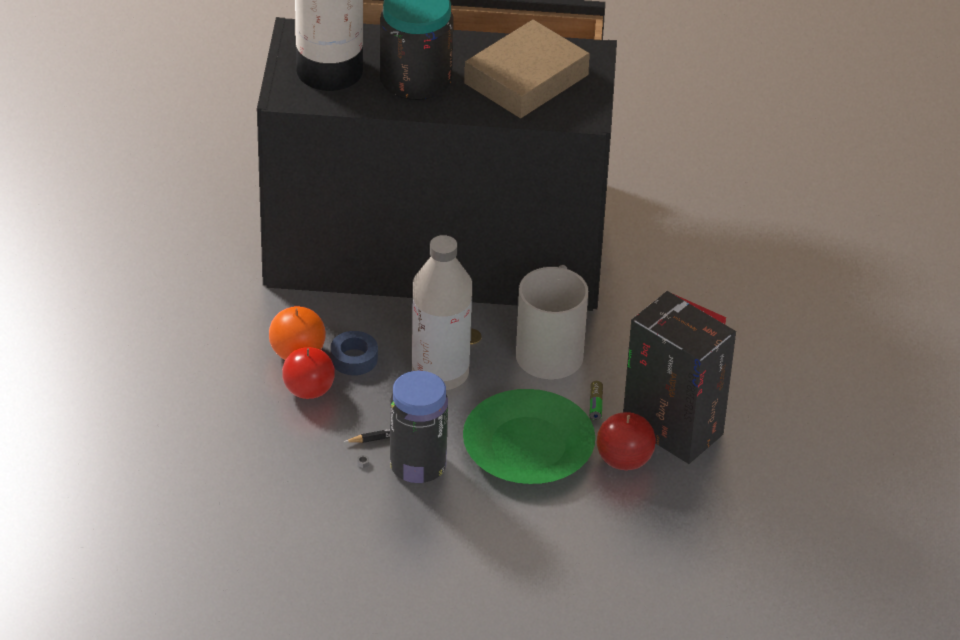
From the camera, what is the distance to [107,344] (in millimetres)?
3305

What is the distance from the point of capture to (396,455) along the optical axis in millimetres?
3135

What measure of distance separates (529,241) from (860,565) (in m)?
0.549

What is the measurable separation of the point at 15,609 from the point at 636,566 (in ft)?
2.184

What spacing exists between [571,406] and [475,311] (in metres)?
0.204

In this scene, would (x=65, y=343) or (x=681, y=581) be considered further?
(x=65, y=343)

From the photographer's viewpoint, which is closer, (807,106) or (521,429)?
(521,429)

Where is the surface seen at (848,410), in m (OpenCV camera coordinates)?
(0.423, 0.104, 3.260)

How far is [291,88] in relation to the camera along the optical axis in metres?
3.229

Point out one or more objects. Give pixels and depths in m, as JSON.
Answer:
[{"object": "mug", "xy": [551, 322], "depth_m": 3.222}]

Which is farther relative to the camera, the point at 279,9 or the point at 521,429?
the point at 279,9

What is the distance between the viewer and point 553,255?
331.4 cm

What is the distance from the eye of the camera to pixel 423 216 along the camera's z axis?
3288 millimetres

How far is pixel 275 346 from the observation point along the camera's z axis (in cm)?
326.5

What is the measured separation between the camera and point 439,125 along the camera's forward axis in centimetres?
319.3

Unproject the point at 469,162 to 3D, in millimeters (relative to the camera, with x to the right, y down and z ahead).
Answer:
(-12, -179, 3227)

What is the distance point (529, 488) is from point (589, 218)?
33.2cm

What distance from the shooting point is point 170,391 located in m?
3.252
